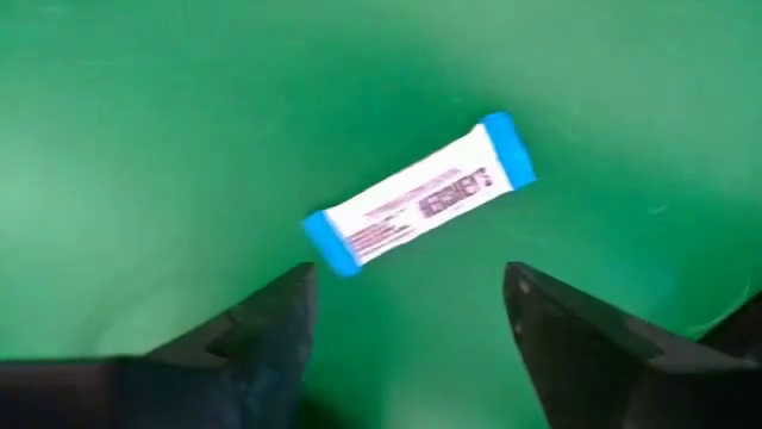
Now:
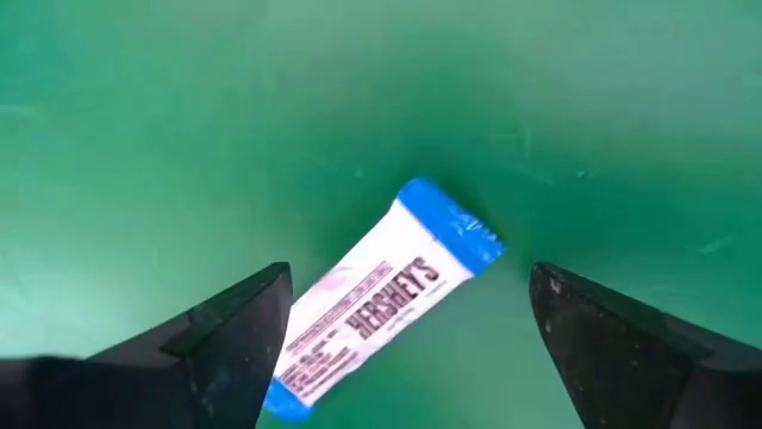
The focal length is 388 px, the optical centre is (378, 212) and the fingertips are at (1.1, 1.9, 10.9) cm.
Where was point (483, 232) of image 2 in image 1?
[526, 163]
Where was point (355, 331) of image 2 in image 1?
[420, 211]
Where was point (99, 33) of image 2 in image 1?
out of view
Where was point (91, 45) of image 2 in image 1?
out of view
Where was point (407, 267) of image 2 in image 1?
[473, 173]
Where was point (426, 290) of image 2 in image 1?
[480, 192]
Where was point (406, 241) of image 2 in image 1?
[477, 154]
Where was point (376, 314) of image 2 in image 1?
[439, 202]
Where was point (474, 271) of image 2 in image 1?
[514, 187]
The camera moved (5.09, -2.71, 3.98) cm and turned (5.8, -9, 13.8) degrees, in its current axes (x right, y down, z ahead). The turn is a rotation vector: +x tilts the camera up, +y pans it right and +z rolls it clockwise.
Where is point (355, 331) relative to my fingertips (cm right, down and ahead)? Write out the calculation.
In image 1: (420, 211)
Lens distortion: small
With the camera's turn undone = (420, 211) rotated by (-5.8, 9, -13.8) degrees = (486, 233)
Parallax in x = 486 - 355 = 131 px
Pixels from centre = 486 - 378 = 108 px
Depth = (focal length * move right - pixels from centre * move ahead) / parallax = (388 * 5.09 - 108 * 3.98) / 131 = (1974.92 - 429.84) / 131 = 1545.08 / 131 = 11.8 cm
Right of the camera = (x - centre x) * depth / focal length = (355 - 378) * 11.8 / 388 = -0.7 cm
Down from the camera = (y - centre y) * depth / focal length = (331 - 212) * 11.8 / 388 = 3.6 cm
Offset = (right, down, depth) - fingertips = (-0.7, 3.6, 11.8) - (1.1, 1.9, 10.9) = (-1.8, 1.7, 0.9) cm
Would closing now pinch that exact spot? no
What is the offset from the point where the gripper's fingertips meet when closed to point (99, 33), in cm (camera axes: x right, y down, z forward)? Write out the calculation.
In image 1: out of view, so can't triangulate
Estimated depth ~ 10.8 cm
Right of the camera = (x - centre x) * depth / focal length = (99 - 378) * 10.8 / 388 = -7.8 cm
Down from the camera = (y - centre y) * depth / focal length = (33 - 212) * 10.8 / 388 = -5.0 cm
Offset = (right, down, depth) - fingertips = (-7.8, -5.0, 10.8) - (1.1, 1.9, 10.9) = (-8.9, -6.9, -0.1) cm
Would closing now pinch that exact spot? no
